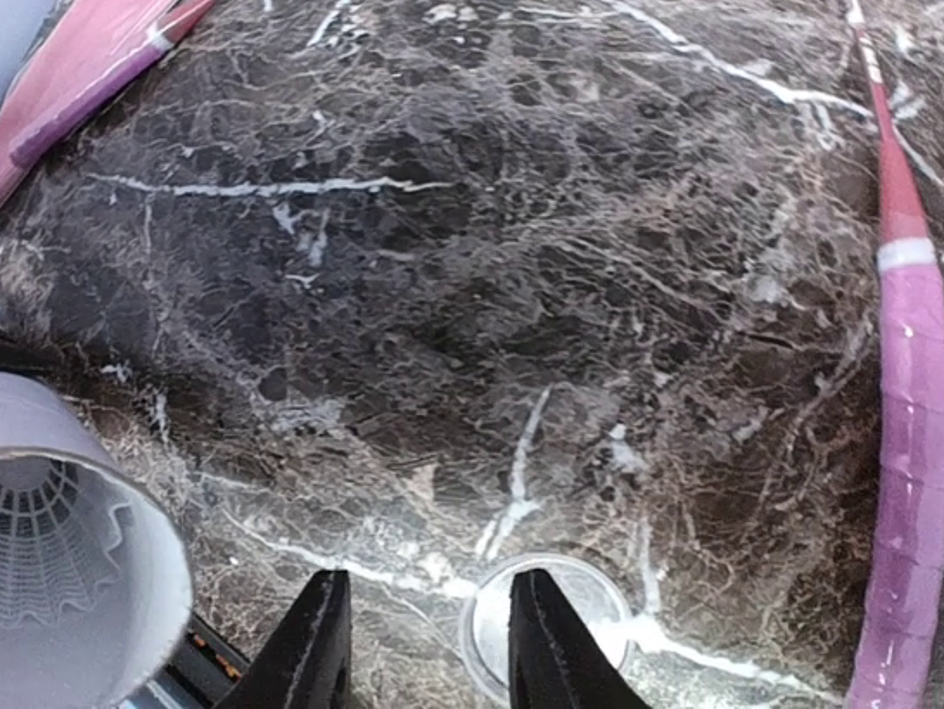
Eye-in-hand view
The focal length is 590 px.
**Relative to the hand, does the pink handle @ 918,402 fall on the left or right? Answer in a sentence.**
For alignment with the pink handle @ 918,402, the direction of travel is right.

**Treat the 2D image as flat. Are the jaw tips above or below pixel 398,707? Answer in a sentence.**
In the 2D image, the jaw tips are above pixel 398,707.

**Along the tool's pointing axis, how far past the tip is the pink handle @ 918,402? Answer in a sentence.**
Counting only the direction the gripper points, the pink handle @ 918,402 is ahead of the jaw tips by 5.3 centimetres.

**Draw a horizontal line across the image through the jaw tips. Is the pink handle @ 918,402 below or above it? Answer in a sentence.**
The pink handle @ 918,402 appears above the jaw tips in the image.

